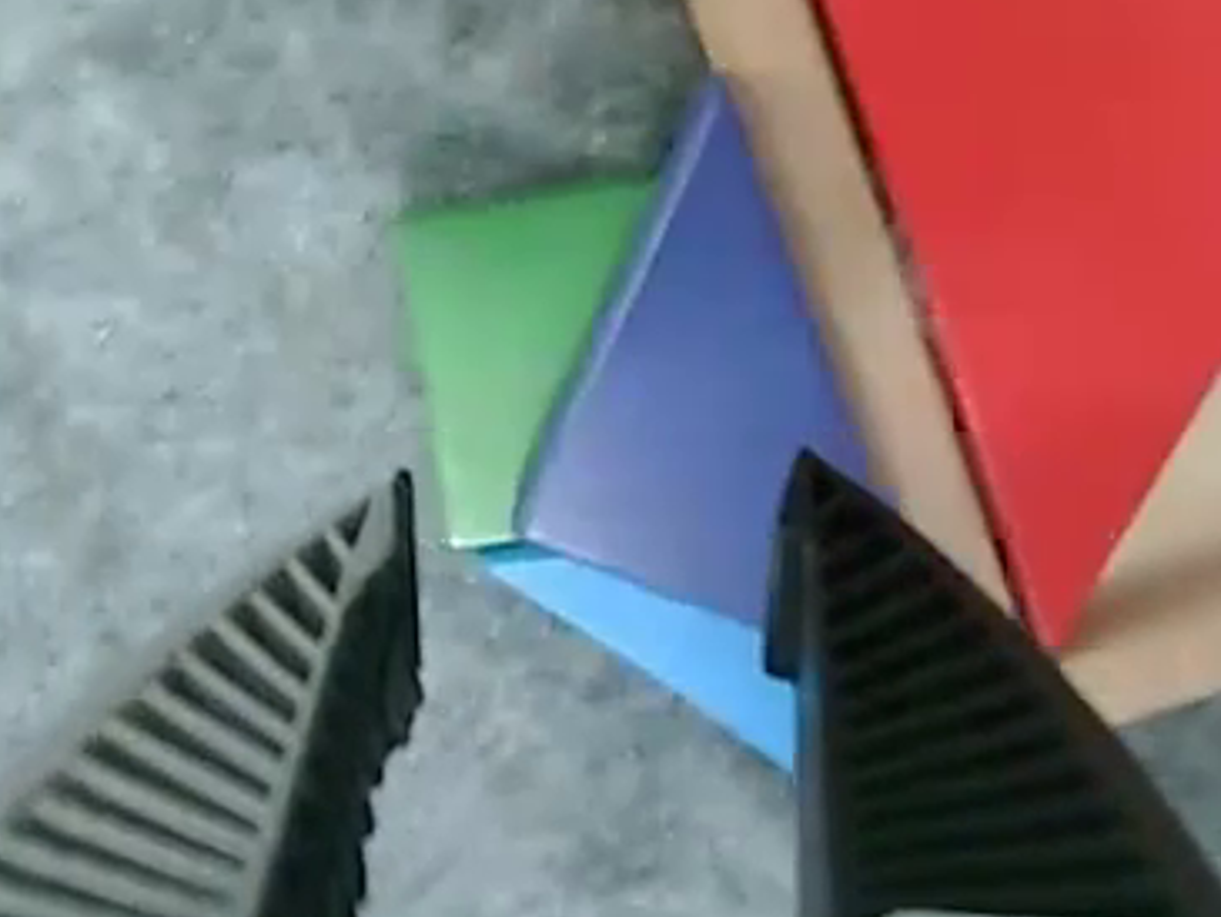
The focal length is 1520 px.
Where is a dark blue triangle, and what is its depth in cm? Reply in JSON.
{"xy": [700, 393], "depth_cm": 14.7}
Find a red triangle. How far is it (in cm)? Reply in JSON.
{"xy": [1108, 122], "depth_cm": 14.3}
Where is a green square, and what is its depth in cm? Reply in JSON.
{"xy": [506, 276], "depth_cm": 15.0}
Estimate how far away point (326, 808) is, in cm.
9.9
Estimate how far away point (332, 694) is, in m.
0.103
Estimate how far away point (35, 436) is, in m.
0.174
